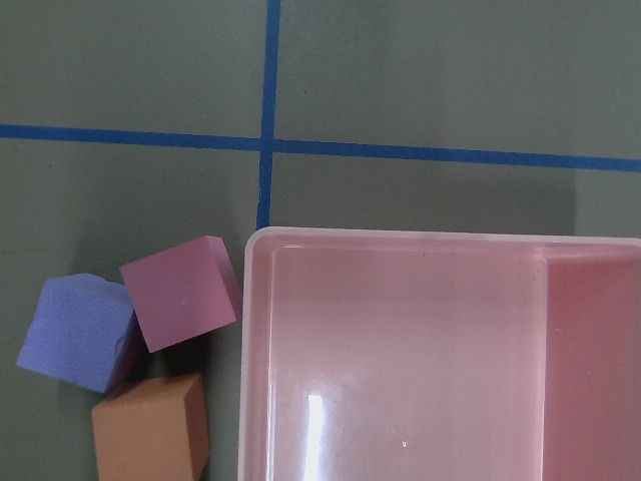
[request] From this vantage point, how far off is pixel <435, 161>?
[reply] around 14.7 inches
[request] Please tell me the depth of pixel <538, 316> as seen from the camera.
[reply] around 14.8 inches
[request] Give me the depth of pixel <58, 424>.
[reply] around 14.0 inches
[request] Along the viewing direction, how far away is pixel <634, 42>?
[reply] around 15.1 inches
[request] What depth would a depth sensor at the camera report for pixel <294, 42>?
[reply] around 14.5 inches
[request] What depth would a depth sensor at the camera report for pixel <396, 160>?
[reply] around 14.7 inches
